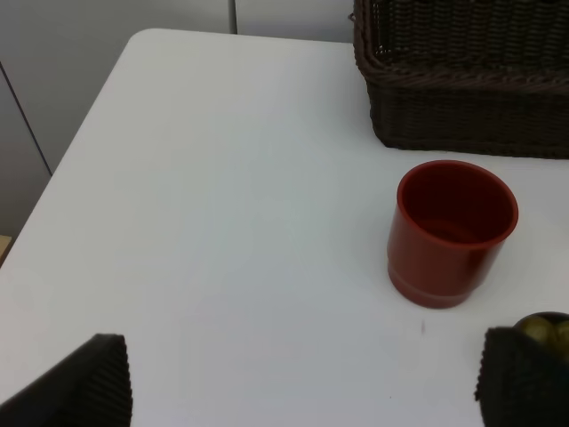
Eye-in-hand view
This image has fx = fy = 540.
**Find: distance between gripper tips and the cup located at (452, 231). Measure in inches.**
13.2 inches

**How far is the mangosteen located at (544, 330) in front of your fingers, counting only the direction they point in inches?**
7.3 inches

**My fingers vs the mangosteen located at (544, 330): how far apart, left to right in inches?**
right 6.3 inches

